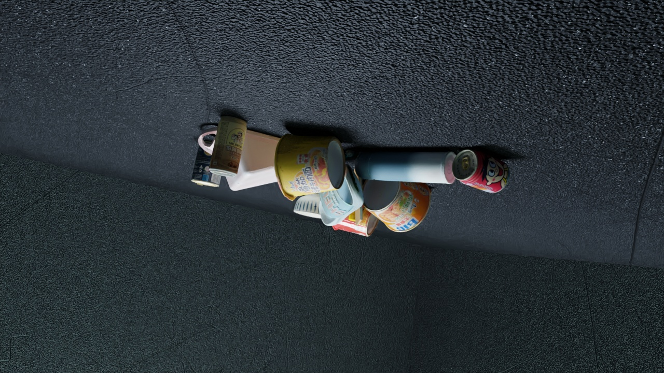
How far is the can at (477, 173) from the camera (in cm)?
89.9
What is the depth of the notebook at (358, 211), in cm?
118.7
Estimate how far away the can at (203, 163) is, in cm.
127.2
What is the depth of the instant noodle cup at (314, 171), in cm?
98.8
